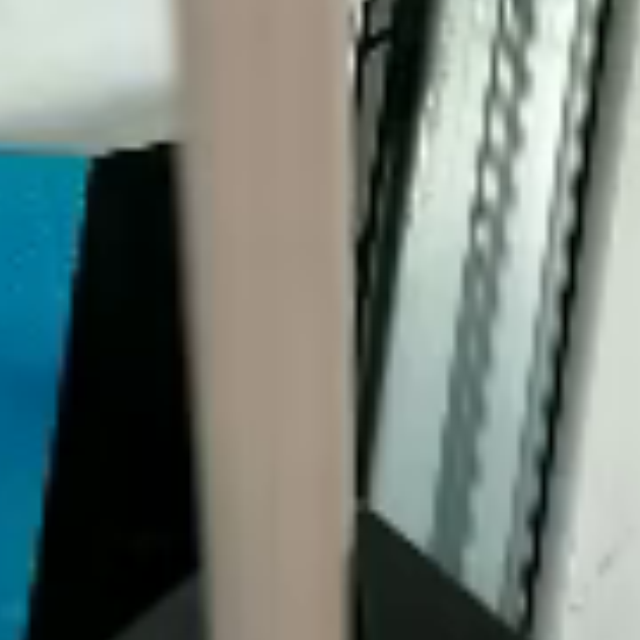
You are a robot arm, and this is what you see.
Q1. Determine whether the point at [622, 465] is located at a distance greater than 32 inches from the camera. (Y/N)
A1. N

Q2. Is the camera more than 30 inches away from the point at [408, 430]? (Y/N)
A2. N

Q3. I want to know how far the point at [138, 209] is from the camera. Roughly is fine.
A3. About 14 inches

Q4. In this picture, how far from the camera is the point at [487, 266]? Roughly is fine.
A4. About 14 inches

